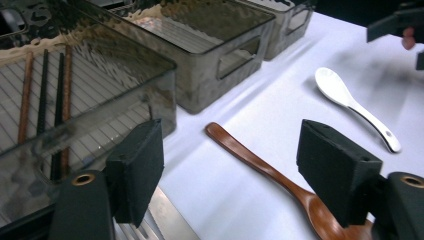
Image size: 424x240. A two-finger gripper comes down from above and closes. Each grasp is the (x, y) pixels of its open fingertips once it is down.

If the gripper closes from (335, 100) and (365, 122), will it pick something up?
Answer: No

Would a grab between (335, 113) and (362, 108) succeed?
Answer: Yes

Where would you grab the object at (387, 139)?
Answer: [[315, 100], [353, 95]]

